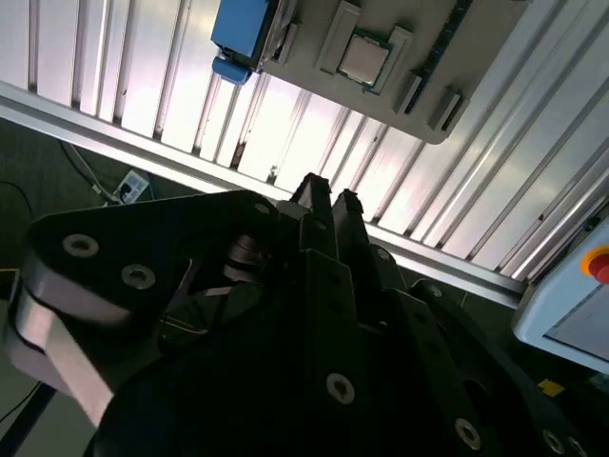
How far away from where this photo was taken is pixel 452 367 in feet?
0.268

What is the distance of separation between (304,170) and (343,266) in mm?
291

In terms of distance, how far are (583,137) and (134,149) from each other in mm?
438

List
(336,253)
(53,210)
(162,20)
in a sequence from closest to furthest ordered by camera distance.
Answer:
(336,253), (162,20), (53,210)

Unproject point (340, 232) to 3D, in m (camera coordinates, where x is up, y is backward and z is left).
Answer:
(-0.002, -0.143, -0.014)

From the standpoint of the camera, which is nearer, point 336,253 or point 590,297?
point 336,253

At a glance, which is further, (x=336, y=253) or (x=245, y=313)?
(x=336, y=253)

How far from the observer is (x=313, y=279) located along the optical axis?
3.47 inches

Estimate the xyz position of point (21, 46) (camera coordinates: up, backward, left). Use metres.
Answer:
(0.162, -0.334, 0.252)

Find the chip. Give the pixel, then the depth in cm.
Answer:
[363,57], 31.0 cm

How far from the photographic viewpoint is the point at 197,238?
0.091 meters

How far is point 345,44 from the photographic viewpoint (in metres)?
0.307

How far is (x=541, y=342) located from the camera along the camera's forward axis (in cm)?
43.7

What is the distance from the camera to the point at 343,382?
0.216 ft

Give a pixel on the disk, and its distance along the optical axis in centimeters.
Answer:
(242,33), 17.6 centimeters

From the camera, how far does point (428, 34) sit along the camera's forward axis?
0.306 m

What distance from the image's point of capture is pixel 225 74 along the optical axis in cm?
18.2

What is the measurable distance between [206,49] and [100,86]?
4.36 inches

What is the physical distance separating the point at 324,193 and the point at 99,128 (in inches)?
12.40
